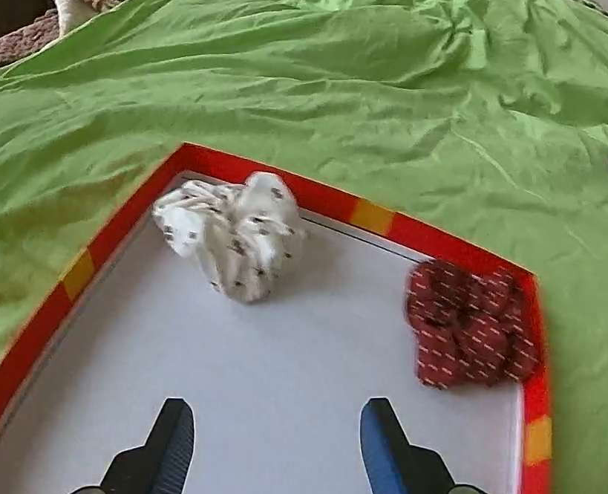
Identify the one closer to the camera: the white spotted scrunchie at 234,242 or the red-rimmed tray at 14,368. the red-rimmed tray
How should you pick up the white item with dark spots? Pinch a fold of it gently between your fingers and lift it straight up.
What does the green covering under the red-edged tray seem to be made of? Thin, wrinkled fabric
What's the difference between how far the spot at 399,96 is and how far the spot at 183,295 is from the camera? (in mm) about 234 mm
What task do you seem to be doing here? Picking up or sorting scrunchies
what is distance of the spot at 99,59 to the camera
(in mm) about 423 mm
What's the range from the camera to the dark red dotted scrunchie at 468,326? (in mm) about 245 mm
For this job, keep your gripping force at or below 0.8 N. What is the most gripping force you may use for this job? You may use at most 0.8 N of gripping force.
